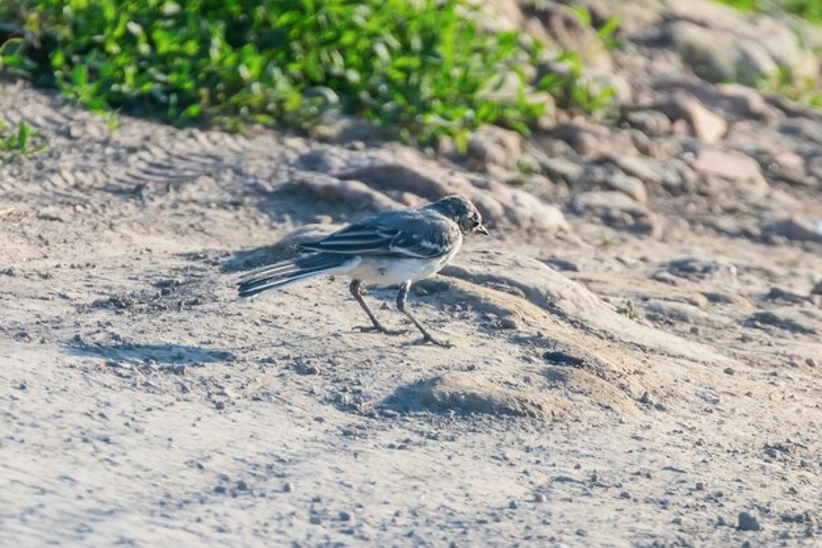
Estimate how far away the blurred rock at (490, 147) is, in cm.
1041.4
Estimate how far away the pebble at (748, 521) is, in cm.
542.6
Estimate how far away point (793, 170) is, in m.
11.805
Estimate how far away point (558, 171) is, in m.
10.547
